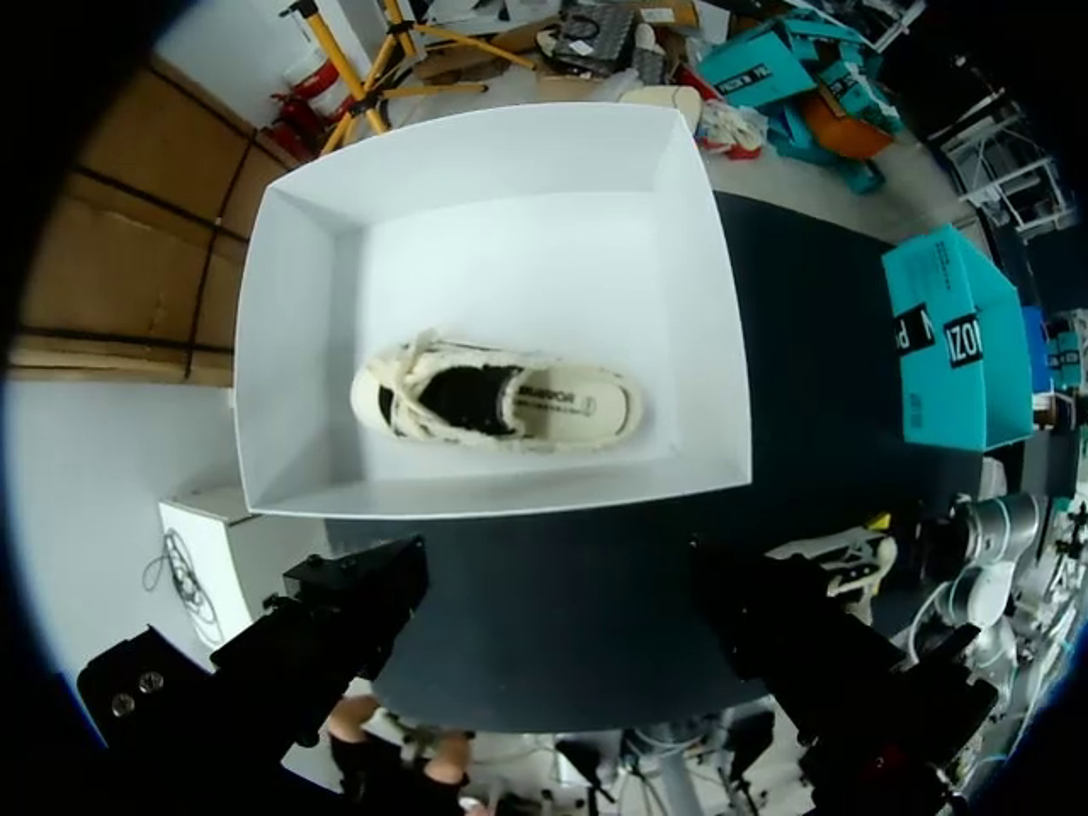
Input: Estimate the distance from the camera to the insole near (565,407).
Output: approx. 12.3 inches
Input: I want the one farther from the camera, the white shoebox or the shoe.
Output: the white shoebox
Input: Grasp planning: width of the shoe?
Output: approx. 2.7 inches
